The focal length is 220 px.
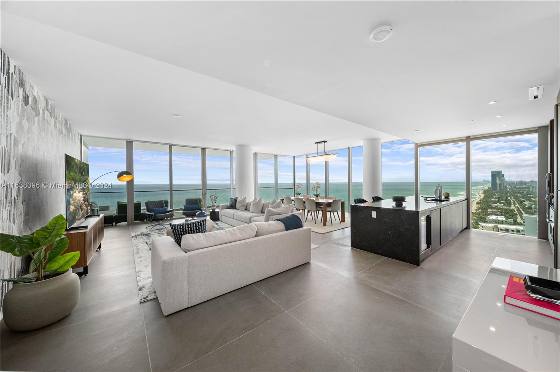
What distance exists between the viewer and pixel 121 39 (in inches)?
68.3

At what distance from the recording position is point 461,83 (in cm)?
257

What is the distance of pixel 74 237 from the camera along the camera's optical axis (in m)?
2.91

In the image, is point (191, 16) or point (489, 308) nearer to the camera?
point (489, 308)

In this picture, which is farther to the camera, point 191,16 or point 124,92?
point 124,92

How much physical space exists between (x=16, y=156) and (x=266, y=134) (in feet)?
15.7

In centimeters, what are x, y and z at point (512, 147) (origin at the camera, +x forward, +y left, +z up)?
(511, -548, 90)

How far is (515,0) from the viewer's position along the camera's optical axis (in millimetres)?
1424

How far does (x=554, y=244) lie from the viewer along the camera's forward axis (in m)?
2.77

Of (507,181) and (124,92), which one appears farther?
(507,181)

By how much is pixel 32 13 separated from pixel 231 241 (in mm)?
2446

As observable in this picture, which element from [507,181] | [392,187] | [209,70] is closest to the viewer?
[209,70]

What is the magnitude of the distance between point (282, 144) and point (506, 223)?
6.44m

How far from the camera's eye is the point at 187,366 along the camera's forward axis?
1.55 meters

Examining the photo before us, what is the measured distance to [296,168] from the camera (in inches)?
436

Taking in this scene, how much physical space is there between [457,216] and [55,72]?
24.9 ft

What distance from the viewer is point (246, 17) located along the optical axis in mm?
1531

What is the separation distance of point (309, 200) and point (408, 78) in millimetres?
4549

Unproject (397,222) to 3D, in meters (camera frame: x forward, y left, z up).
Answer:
(3.54, -1.92, -0.60)

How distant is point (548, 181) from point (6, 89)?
7303 millimetres

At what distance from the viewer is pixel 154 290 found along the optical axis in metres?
2.64

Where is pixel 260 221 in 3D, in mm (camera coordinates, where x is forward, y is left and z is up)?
(5418, 477, -880)

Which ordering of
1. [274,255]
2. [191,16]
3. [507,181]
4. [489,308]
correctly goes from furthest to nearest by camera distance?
[507,181] > [274,255] > [191,16] > [489,308]
